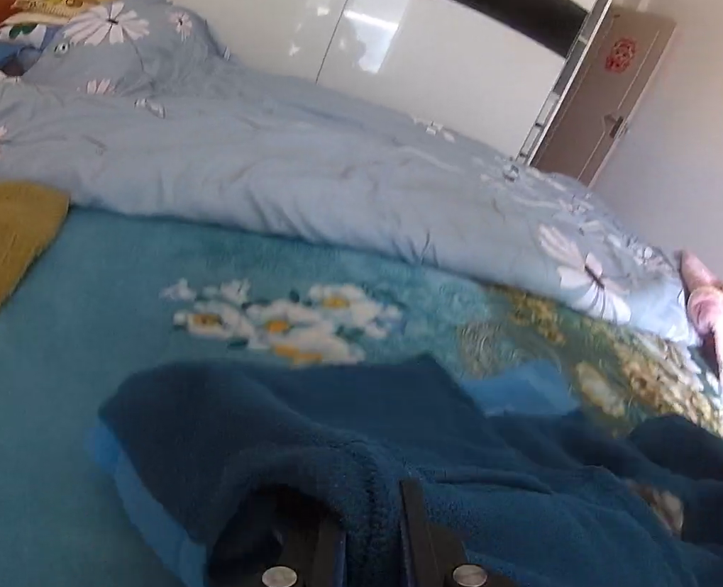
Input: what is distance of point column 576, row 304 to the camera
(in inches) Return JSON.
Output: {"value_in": 25}
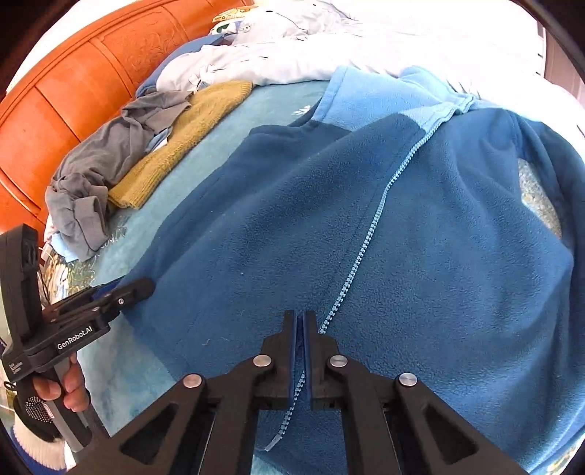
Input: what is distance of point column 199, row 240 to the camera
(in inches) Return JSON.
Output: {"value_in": 7}
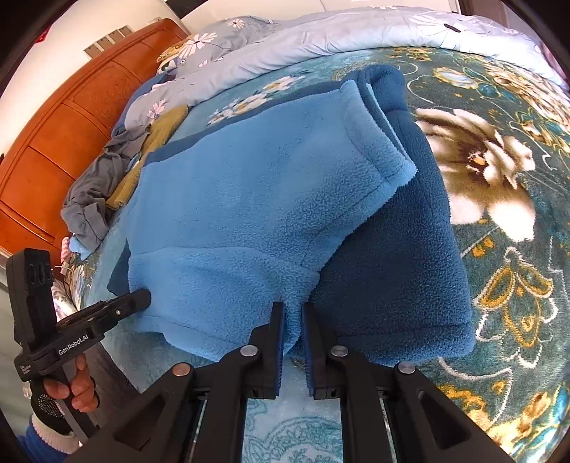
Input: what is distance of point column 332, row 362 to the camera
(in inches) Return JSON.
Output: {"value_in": 3}
